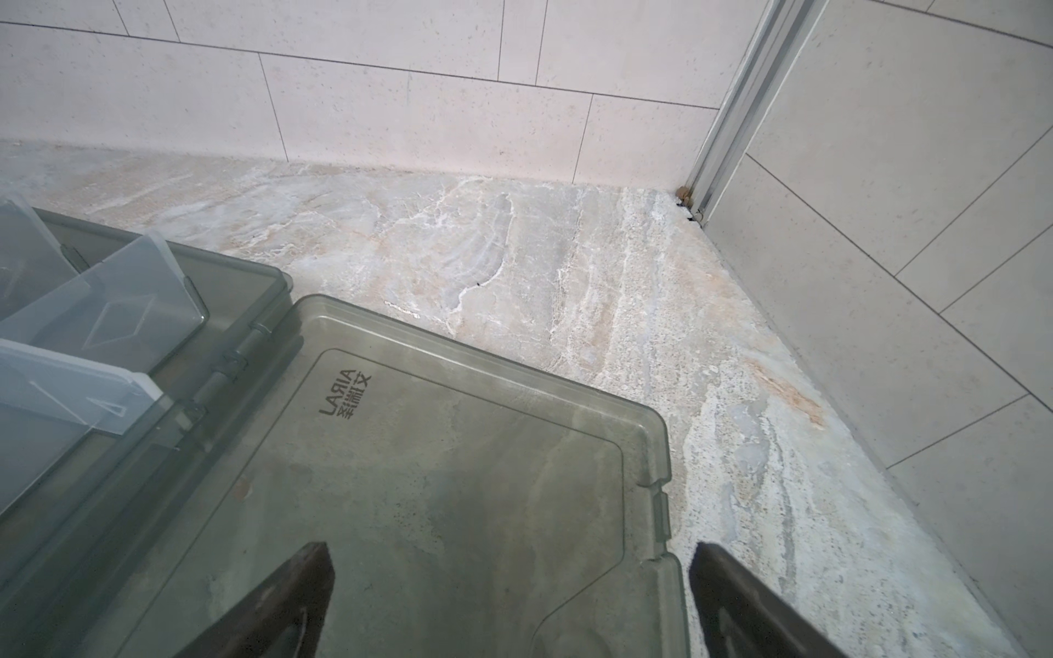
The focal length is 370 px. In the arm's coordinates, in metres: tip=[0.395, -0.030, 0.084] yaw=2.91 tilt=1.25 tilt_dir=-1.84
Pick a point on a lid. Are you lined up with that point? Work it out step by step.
Lid: at (477, 478)
Going straight down, the gripper lands at: (485, 626)
Gap right in the picture ≈ -0.006 m
Gap up in the picture ≈ 0.055 m
Picture right, in the arm's axes = (cos(yaw), sin(yaw)) = (cos(2.91), sin(2.91)) = (-0.973, 0.230)
Picture up, in the arm's axes = (-sin(yaw), cos(yaw)) = (-0.230, -0.973)
Move = gap right × picture right + gap up × picture up = -0.006 × (-0.973, 0.230) + 0.055 × (-0.230, -0.973) = (-0.007, -0.055) m
New position = tip + move = (0.395, -0.030) + (-0.007, -0.055) = (0.388, -0.085) m
Length of the move = √((-0.007)² + (-0.055)²) = 0.055 m
Lined up (within 0.02 m)? 0.055 ≥ 0.02, so no
